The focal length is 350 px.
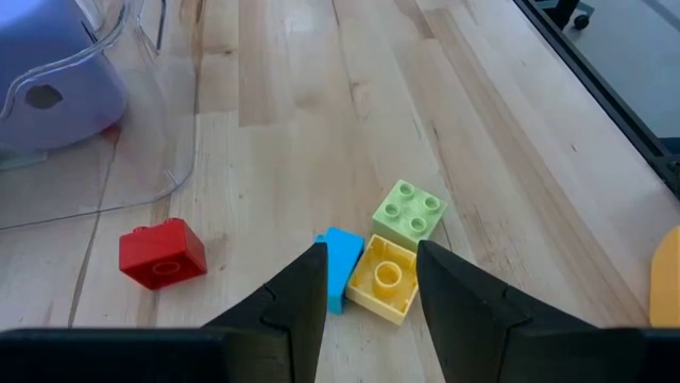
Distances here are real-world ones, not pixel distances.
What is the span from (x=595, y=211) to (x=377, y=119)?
15.4cm

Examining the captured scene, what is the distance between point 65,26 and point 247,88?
0.382 ft

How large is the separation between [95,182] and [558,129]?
0.33 m

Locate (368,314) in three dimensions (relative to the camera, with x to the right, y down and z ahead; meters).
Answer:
(0.013, 0.062, 0.180)

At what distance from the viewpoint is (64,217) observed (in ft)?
0.70

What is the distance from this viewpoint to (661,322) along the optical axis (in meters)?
0.16

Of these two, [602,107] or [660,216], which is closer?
[660,216]

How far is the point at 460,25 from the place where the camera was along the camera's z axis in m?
0.32

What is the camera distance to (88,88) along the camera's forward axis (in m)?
0.22

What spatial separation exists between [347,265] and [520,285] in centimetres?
9.9

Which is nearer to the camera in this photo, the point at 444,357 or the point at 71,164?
the point at 444,357

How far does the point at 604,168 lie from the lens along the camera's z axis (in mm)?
229

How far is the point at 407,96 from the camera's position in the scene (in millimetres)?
270

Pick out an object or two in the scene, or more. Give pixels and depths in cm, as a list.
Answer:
- red block (160, 253): 16.7 cm

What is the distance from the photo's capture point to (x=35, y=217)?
0.21 meters

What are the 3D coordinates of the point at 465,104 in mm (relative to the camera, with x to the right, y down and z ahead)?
(95, -70, 265)

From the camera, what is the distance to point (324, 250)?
0.10 m

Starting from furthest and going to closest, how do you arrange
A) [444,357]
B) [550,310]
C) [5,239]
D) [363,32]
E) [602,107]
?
[363,32], [602,107], [5,239], [444,357], [550,310]
